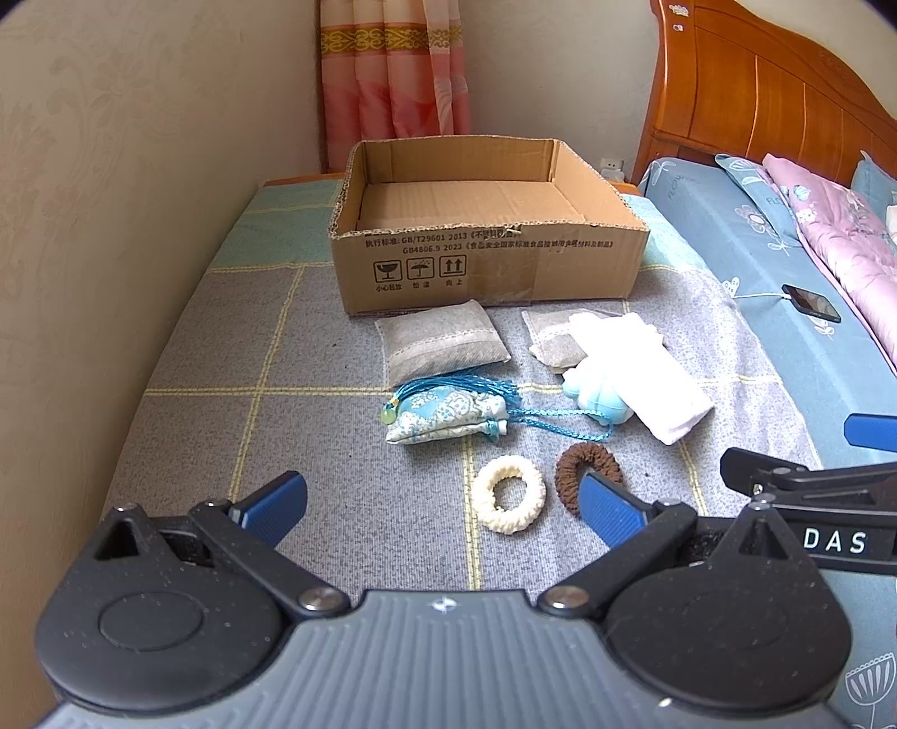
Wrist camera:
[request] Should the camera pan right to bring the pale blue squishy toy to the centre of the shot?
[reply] yes
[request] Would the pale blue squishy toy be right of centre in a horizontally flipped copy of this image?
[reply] no
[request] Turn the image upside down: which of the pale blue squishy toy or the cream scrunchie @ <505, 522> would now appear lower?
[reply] the pale blue squishy toy
